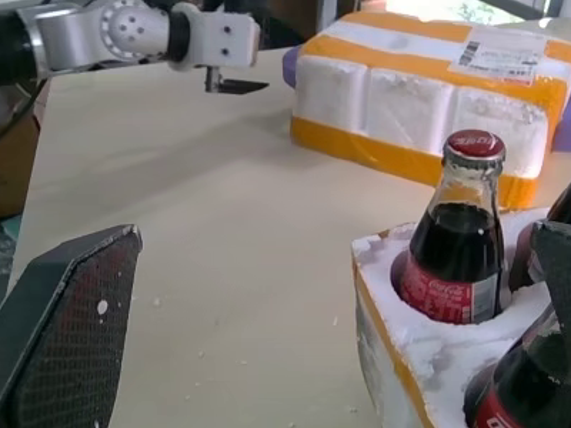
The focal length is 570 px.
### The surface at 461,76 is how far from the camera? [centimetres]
48.2 centimetres or so.

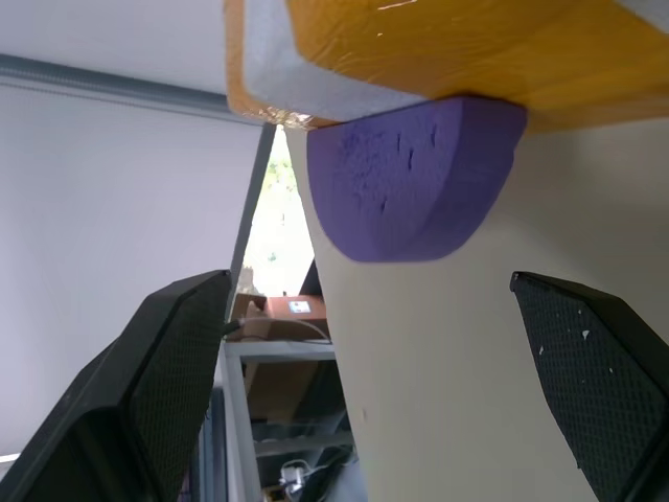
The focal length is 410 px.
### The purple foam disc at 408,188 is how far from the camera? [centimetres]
10.3 centimetres or so.

